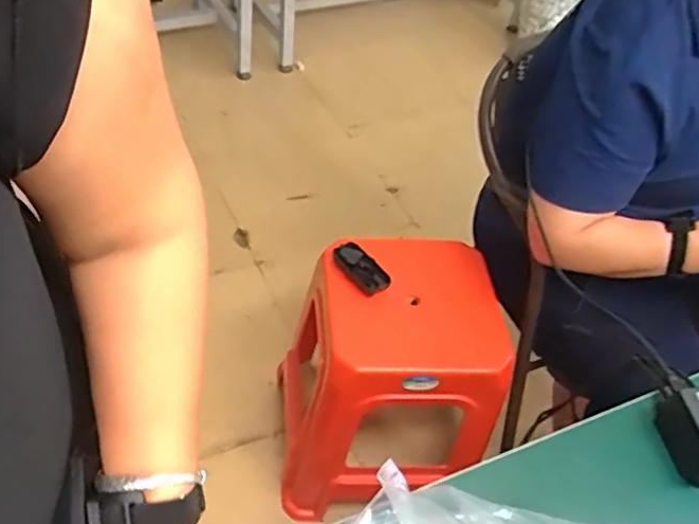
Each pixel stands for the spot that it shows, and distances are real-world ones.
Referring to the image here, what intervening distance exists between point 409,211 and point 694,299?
1.031 meters

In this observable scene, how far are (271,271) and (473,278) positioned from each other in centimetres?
75.8

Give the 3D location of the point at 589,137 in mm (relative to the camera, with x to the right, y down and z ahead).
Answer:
(309, -158, 867)

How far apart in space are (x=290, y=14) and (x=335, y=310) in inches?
72.85

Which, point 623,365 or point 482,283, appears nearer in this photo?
point 623,365

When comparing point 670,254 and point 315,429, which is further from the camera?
point 315,429

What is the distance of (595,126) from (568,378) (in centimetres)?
42.7

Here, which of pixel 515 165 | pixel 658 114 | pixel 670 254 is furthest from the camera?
pixel 515 165

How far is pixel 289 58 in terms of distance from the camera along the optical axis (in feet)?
8.355

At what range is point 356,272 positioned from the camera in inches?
41.61

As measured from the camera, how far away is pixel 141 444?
319 mm

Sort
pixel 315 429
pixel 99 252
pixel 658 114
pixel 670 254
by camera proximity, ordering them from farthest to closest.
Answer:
pixel 315 429, pixel 670 254, pixel 658 114, pixel 99 252

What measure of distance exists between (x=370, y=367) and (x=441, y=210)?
1144mm

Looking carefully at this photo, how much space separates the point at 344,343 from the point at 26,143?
0.764 meters

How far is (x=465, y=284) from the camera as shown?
3.574 ft

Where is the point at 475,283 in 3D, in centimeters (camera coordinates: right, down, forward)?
(21.2, 4.2, 109.8)

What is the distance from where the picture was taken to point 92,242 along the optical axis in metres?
0.300

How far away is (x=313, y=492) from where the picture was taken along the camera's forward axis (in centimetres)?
117.7

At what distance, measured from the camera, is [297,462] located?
1232 mm

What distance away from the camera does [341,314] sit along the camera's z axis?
1.015 meters

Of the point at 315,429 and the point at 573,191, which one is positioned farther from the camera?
the point at 315,429

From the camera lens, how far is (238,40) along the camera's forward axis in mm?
2499

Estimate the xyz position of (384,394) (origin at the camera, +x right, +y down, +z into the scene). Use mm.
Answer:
(52, 214, 975)
